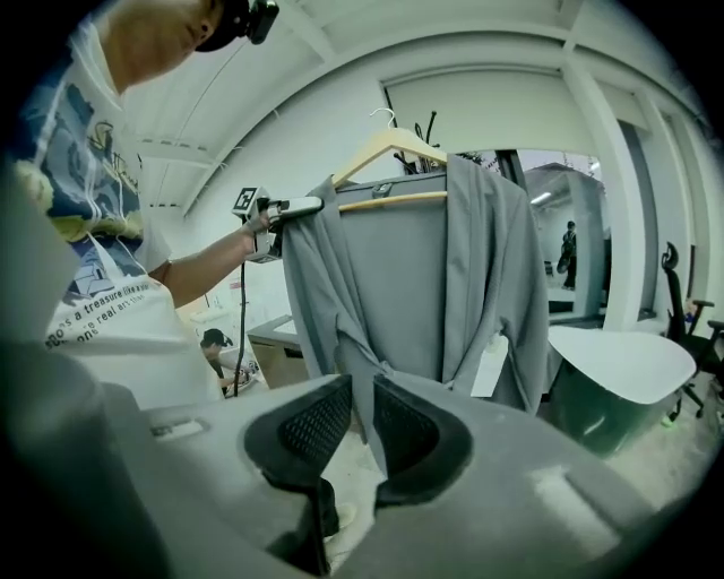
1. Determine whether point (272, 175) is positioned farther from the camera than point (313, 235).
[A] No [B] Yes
B
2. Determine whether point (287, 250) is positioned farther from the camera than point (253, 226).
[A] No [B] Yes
B
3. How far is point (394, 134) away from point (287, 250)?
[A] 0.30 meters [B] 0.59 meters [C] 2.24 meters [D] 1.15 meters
A
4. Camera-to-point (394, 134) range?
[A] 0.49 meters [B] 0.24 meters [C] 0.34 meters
B
